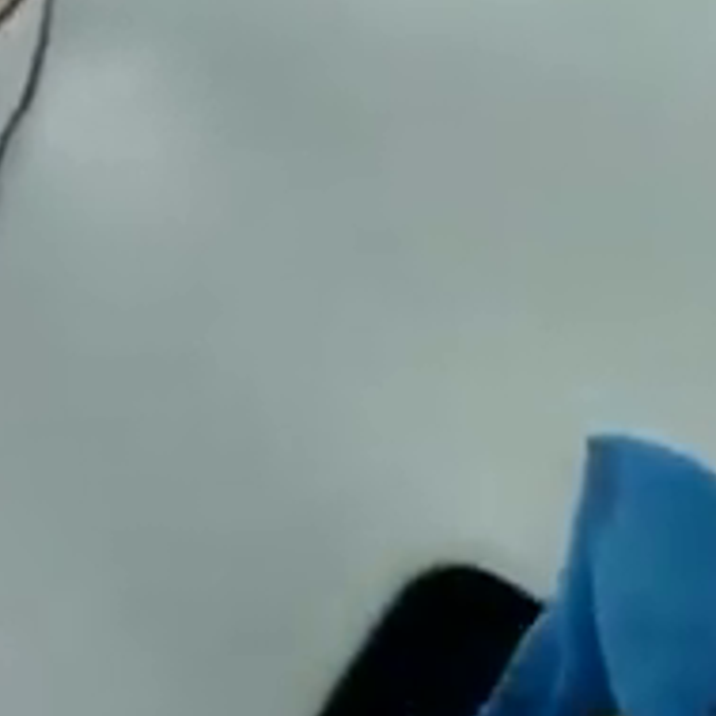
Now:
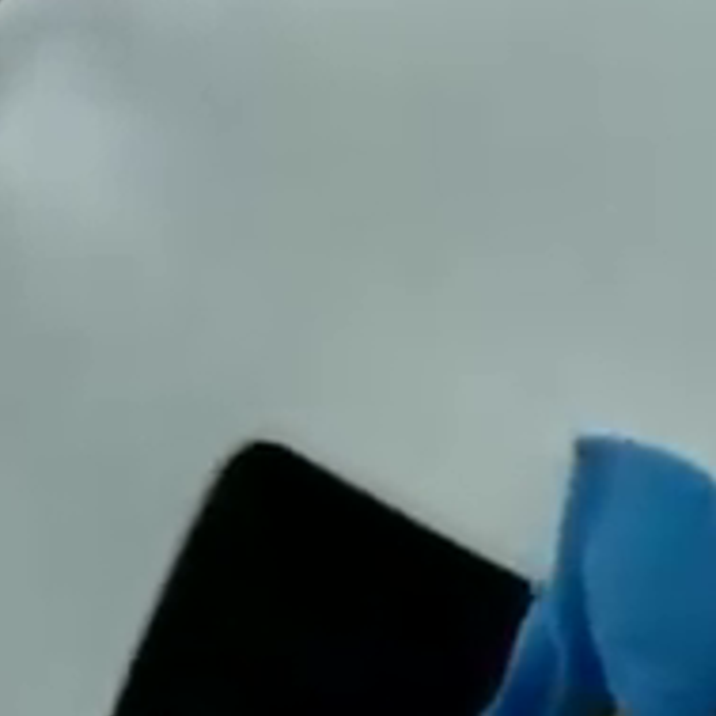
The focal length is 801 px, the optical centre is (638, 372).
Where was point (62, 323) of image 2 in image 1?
[151, 353]
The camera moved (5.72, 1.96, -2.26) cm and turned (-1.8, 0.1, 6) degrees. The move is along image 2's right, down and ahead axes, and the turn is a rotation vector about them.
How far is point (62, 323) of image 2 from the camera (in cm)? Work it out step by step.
Match in image 1: (151, 353)
Lens distortion: too large to triangulate
Estimated depth ≈ 22.4 cm
